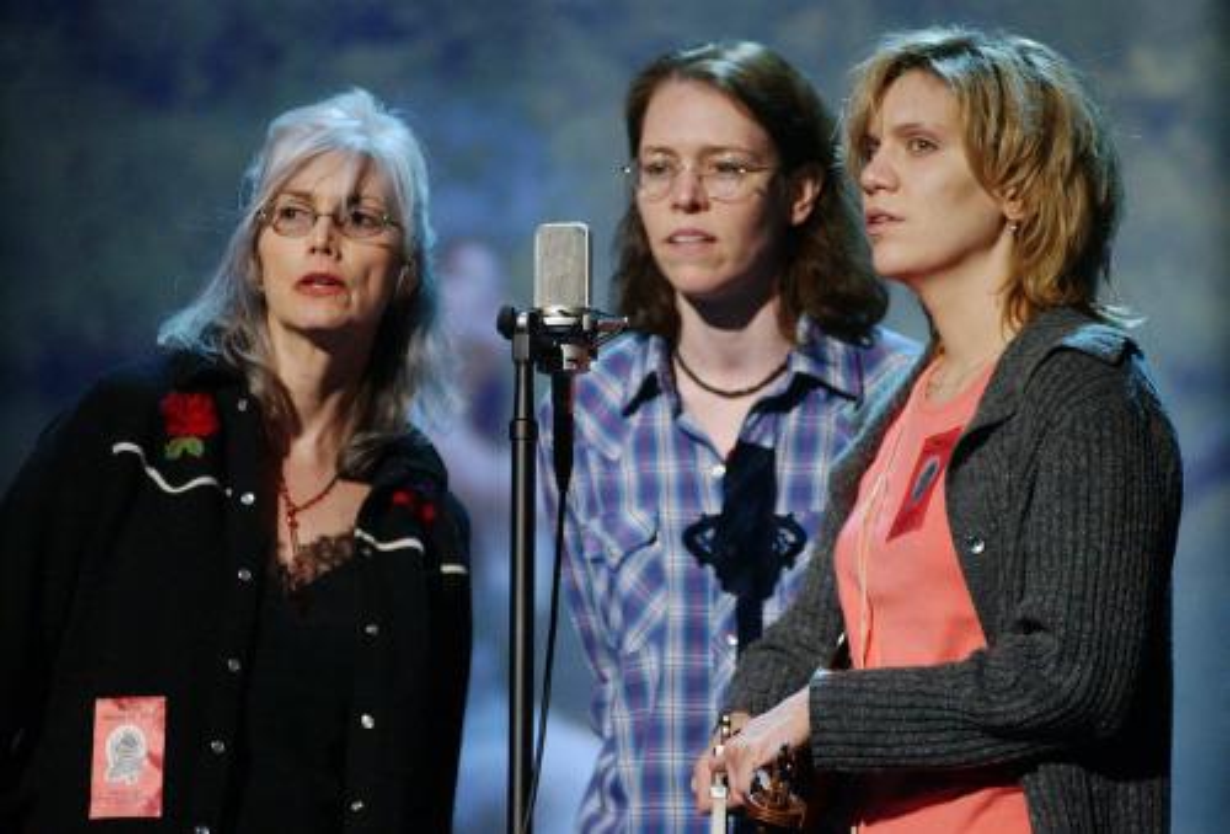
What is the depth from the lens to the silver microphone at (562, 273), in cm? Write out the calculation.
Edge pixels: (565, 221), (565, 314)
True size parallel to the image plane ≈ 12.6 cm
Size in pixels = 314 − 221 = 93 px
Focal length ≈ 3970 px
Distance = focal length × true size / size in pixels = 3970 × 12.6 / 93 = 537.9 cm
